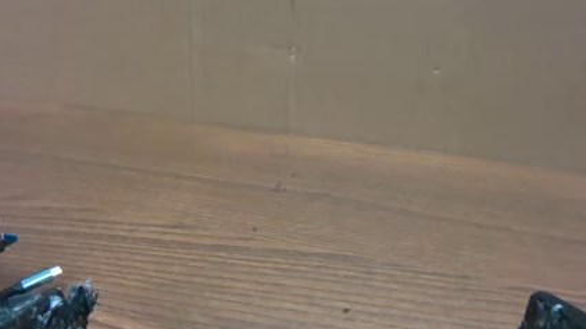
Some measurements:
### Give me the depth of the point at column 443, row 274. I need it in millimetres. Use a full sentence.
The distance from the camera to the point at column 443, row 274 is 390 millimetres.

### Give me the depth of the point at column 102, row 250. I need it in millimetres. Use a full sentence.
The distance from the camera to the point at column 102, row 250 is 409 millimetres.

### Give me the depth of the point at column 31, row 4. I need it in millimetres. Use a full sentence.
The distance from the camera to the point at column 31, row 4 is 687 millimetres.

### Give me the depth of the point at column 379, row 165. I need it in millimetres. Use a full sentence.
The distance from the camera to the point at column 379, row 165 is 569 millimetres.

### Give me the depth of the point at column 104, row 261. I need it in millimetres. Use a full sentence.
The distance from the camera to the point at column 104, row 261 is 397 millimetres.

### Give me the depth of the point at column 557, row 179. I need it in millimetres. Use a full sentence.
The distance from the camera to the point at column 557, row 179 is 548 millimetres.

